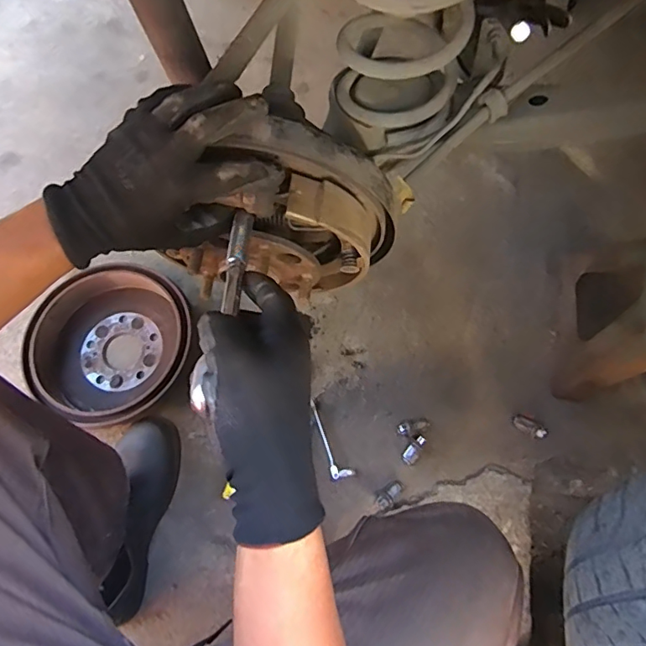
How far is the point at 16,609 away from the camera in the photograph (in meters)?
0.384

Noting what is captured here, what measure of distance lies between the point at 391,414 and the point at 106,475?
0.422 metres

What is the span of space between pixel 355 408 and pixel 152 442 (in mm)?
315

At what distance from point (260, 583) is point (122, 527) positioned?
421mm

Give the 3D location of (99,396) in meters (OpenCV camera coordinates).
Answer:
(-0.371, 0.122, 0.833)

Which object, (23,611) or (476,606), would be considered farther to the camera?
(476,606)

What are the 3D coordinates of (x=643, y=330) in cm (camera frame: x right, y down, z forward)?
(42.3, 0.9, 66.2)

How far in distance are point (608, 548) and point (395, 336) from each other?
52.5 centimetres

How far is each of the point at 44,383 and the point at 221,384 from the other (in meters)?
0.691

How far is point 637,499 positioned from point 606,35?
485 millimetres

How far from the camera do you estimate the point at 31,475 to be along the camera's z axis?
429 millimetres

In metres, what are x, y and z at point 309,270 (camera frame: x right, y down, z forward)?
(-0.013, -0.051, 0.487)

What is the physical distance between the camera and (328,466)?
76.2 centimetres

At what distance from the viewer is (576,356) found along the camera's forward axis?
78.2cm

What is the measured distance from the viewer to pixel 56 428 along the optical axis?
23.91 inches

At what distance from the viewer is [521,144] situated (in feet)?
1.817

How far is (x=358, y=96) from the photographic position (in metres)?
0.559

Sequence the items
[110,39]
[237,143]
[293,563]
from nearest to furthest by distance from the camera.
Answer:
1. [293,563]
2. [237,143]
3. [110,39]

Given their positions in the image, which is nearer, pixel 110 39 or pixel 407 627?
pixel 407 627

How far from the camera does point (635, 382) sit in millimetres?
779

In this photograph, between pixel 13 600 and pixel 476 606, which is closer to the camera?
pixel 13 600

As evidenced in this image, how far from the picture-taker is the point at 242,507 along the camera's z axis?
296 millimetres

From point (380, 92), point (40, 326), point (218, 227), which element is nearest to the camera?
point (218, 227)
